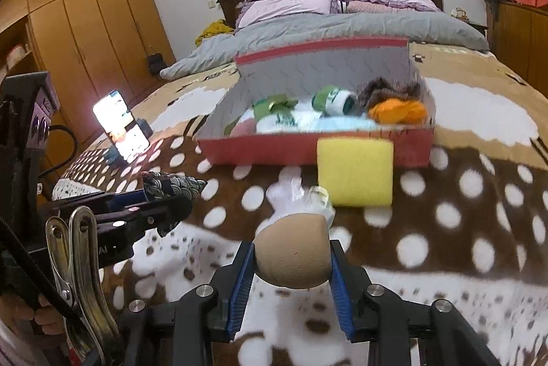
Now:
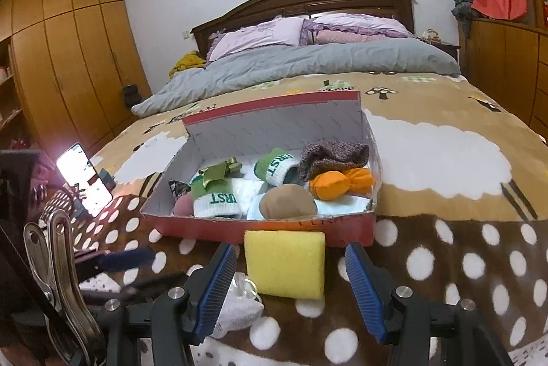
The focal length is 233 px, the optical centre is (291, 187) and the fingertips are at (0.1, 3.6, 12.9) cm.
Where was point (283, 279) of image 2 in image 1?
[356, 183]
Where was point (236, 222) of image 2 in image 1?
[307, 134]
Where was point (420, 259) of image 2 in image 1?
[471, 180]
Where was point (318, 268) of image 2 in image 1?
[391, 171]
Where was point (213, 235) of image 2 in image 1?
[272, 158]
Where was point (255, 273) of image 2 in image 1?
[327, 179]
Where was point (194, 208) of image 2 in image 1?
[257, 128]
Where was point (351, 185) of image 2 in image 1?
[408, 113]
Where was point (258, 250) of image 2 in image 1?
[332, 155]
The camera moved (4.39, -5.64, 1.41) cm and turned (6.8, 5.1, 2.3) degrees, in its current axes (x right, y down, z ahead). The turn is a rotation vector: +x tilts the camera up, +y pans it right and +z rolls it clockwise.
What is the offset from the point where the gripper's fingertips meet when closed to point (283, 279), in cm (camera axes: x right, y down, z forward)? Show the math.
In image 1: (356, 183)
Lens distortion: too large to triangulate
Depth ≈ 17.5 cm
Right of the camera ≈ -0.7 cm
Down from the camera ≈ 7.3 cm
Offset = (right, down, depth) − fingertips = (-0.7, 7.3, 17.5) − (0.1, 3.6, 12.9) = (-0.8, 3.7, 4.6) cm
Between the fingers? no
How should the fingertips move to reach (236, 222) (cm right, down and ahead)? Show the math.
In image 1: (307, 134)
Lens distortion: small
With the camera's turn undone = (307, 134) rotated by (-6.8, -5.1, -2.3) degrees = (285, 162)
Shift in y = 162 − 222 = -60 px
Pixels from centre = 162 − 187 = -25 px
Depth = (focal length × move down − pixels from centre × move ahead) ÷ shift = (233 × (-5.64) − (-25) × 1.41) ÷ (-60) = (-1314.12 − (-35.25)) ÷ (-60) = -1278.87 ÷ (-60) = 21.3 cm
Right of the camera ≈ -5.2 cm
Down from the camera ≈ 3.3 cm
Offset = (right, down, depth) − fingertips = (-5.2, 3.3, 21.3) − (0.1, 3.6, 12.9) = (-5.3, -0.3, 8.4) cm
Between the fingers? no
